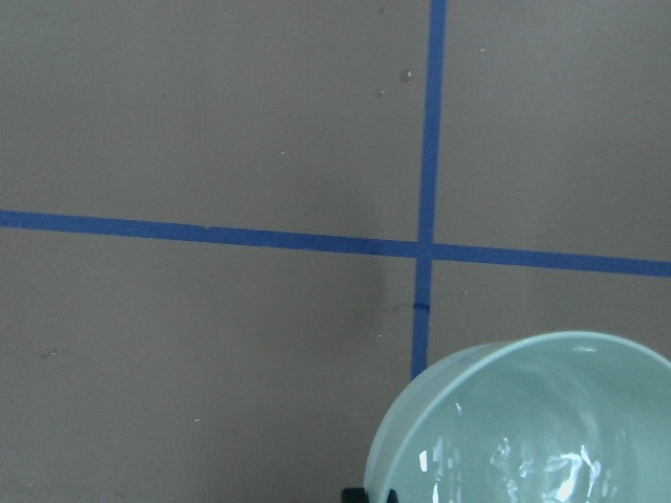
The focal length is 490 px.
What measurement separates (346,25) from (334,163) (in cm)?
8.6

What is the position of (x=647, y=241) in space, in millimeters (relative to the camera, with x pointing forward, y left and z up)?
(311, -200, 8)

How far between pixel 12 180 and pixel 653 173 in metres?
0.398

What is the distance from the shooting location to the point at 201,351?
292 millimetres

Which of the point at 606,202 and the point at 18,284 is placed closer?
the point at 18,284

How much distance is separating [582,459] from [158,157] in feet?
0.884

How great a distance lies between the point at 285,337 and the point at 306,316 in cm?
1.8

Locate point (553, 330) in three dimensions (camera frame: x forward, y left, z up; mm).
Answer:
(306, -137, -48)

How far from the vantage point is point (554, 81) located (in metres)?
0.309

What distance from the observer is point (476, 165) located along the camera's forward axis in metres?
0.305

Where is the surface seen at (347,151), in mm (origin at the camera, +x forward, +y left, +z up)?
(300, -7, 63)

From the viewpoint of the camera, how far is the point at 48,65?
0.290m

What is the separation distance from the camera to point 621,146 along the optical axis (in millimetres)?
311

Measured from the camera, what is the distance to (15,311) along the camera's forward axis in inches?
11.28

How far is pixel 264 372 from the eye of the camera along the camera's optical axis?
0.966 feet

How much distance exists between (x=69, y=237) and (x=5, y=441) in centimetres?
12.6

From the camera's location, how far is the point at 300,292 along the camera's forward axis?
0.973ft

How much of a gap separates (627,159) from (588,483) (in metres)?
0.207

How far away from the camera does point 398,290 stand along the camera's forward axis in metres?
0.300
